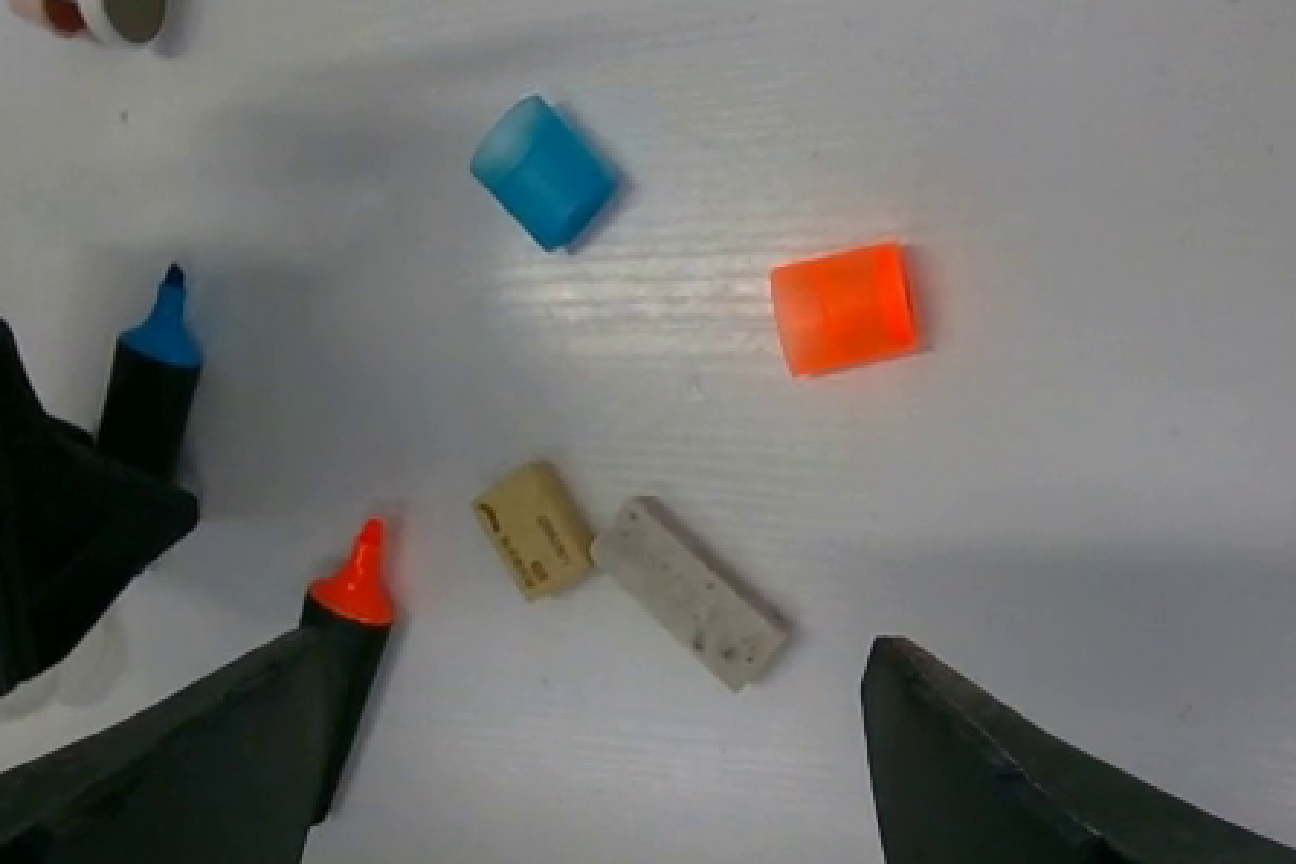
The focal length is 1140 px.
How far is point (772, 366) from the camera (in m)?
0.28
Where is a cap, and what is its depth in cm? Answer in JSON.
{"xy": [839, 305], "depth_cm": 26.8}
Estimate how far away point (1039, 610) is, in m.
0.27
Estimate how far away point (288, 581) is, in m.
0.35
